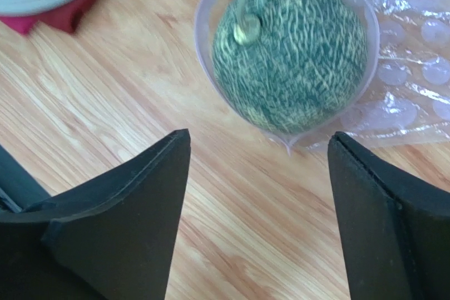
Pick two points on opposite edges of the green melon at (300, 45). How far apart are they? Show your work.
Real size ≈ 10.5 cm
Edges: (227, 98), (351, 9)
Size in the image = √((351 − 227)² + (98 − 9)²) = 153 px
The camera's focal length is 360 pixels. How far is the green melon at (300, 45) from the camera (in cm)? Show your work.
Depth = focal length × real size ÷ size in the image = 360 × 10.5 ÷ 153 = 24.7 cm
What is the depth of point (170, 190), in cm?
12.2
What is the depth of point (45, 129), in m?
0.35
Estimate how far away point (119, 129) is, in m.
0.35
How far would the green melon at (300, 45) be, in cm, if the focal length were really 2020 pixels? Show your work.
Depth = focal length × real size ÷ size in the image = 2020 × 10.5 ÷ 153 = 138.6 cm
